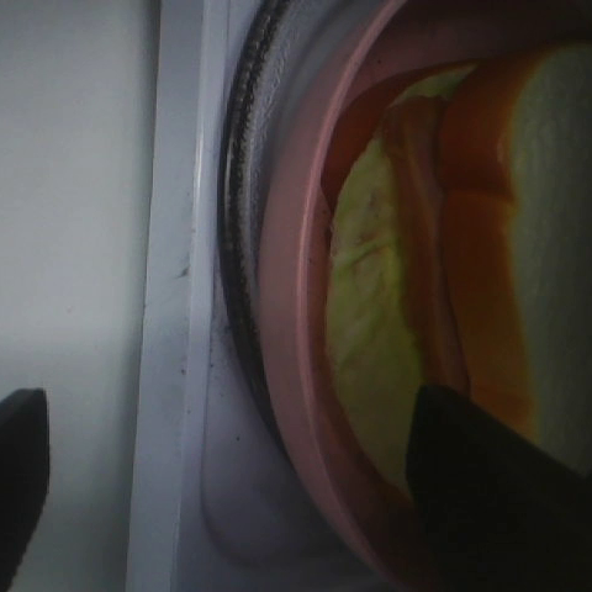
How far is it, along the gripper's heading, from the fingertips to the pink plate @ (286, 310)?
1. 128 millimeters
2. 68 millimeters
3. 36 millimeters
3
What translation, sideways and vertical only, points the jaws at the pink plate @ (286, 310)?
14 millimeters right / 10 millimeters up
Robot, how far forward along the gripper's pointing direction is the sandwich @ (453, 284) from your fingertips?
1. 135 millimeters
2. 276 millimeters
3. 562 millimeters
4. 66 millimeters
4
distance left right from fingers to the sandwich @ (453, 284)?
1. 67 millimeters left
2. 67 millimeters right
2
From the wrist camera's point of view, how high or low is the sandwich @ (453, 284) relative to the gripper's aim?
4 millimeters up
